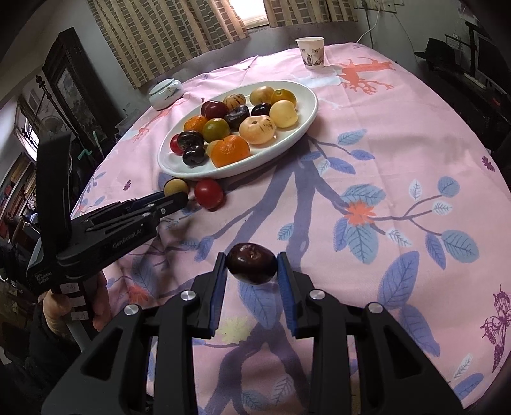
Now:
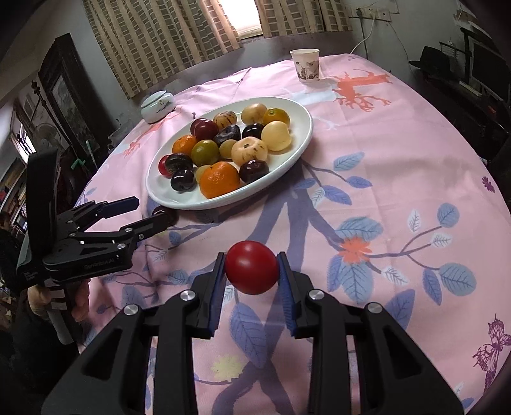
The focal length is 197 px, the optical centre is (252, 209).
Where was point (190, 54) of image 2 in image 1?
[197, 43]
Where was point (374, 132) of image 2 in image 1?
[376, 112]
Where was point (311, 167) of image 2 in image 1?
[317, 141]
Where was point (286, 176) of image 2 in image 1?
[293, 148]
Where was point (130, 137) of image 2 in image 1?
[138, 124]
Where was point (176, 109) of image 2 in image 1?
[184, 95]
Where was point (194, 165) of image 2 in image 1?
[205, 142]
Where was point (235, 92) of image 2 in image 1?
[242, 78]
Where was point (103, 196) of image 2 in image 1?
[113, 179]
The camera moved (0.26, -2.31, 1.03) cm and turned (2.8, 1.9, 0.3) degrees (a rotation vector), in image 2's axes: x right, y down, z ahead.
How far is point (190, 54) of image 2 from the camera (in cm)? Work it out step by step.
In image 1: (197, 43)
Lens distortion: too large to triangulate
Depth ≈ 79.0 cm
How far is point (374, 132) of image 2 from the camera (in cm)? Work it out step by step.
In image 1: (376, 112)
Lens distortion: too large to triangulate
Depth ≈ 21.5 cm
